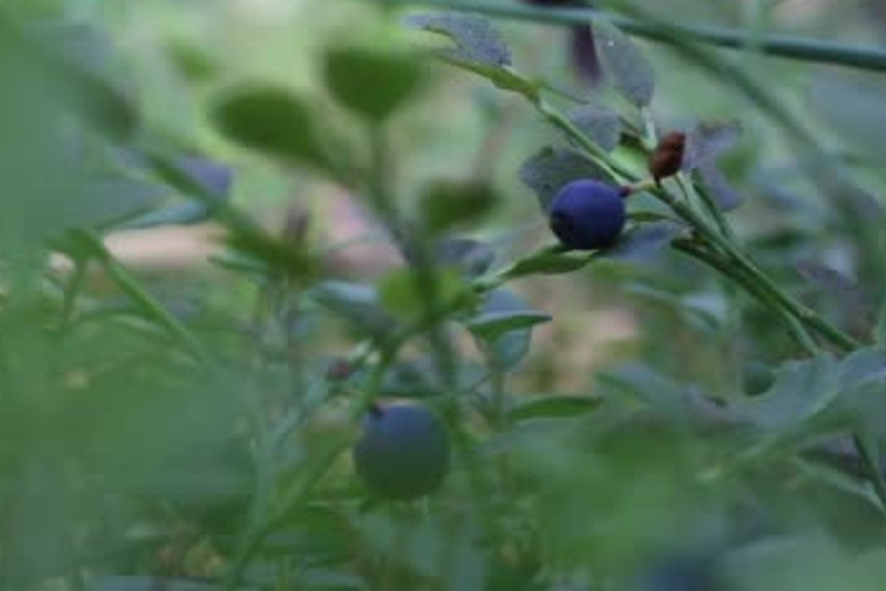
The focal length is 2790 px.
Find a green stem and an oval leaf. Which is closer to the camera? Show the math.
Green stem: pixel (151, 306), depth ≈ 27.6 cm
Oval leaf: pixel (273, 126), depth ≈ 20.0 cm
Compare the depths: 20.0 < 27.6
Answer: oval leaf
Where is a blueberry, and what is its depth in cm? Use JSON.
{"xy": [400, 452], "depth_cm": 24.3}
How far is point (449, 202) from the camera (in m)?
0.207
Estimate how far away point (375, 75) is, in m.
0.200
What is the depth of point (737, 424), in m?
0.251
